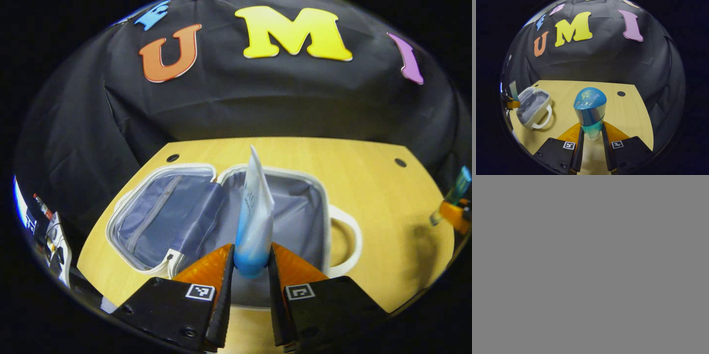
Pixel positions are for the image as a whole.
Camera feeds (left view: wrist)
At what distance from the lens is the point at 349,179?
0.326 m

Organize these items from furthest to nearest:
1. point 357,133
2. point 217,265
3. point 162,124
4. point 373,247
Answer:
1. point 162,124
2. point 357,133
3. point 373,247
4. point 217,265

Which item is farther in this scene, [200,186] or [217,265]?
[200,186]

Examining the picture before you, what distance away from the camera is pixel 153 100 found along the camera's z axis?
49.9 cm

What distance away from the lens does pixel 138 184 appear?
34.2 centimetres

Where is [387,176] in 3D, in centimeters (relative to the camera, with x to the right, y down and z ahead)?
(44.3, -0.4, 29.5)

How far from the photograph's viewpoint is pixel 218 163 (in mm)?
474

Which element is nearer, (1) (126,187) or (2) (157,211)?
(2) (157,211)

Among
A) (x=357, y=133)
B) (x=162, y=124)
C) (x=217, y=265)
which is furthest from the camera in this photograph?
(x=162, y=124)

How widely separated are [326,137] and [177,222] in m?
0.543

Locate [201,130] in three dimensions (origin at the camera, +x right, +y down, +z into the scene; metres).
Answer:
(-0.136, -0.205, 0.571)

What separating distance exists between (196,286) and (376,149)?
2.173ft

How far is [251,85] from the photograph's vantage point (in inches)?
15.97

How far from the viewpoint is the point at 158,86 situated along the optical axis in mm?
450

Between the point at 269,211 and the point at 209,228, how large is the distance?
17.1 centimetres

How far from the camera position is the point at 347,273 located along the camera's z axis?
16.2cm

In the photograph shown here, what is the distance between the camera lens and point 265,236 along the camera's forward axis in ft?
0.329

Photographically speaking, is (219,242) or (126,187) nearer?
(219,242)

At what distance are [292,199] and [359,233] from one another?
0.507ft

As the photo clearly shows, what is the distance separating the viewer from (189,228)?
216 millimetres

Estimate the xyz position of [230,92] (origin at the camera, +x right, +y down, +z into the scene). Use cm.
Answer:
(-2.7, -31.1, 43.6)

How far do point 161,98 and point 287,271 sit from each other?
0.673 m

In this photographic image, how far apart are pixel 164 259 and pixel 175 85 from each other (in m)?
0.581
